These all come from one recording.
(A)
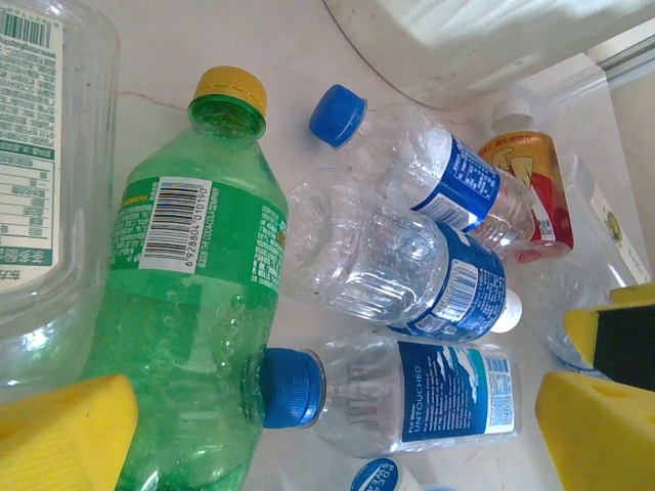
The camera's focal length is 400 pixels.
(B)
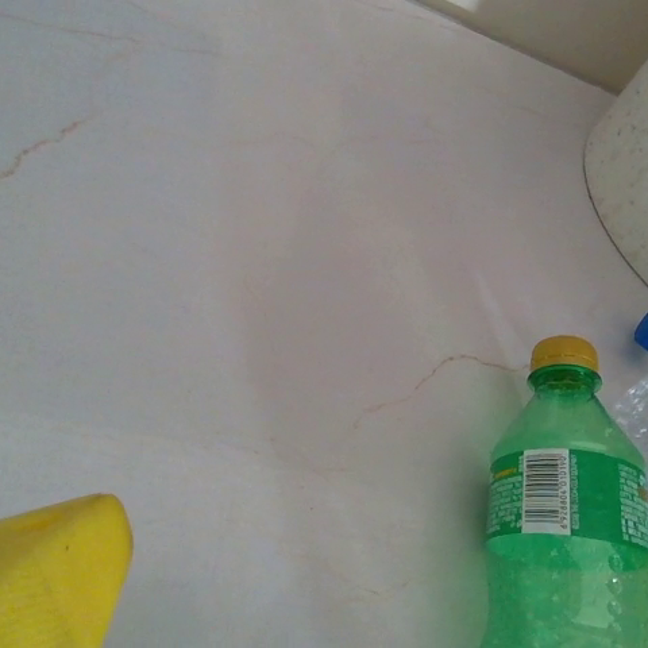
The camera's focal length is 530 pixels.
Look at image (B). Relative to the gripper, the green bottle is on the right.
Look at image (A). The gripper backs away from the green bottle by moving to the right.
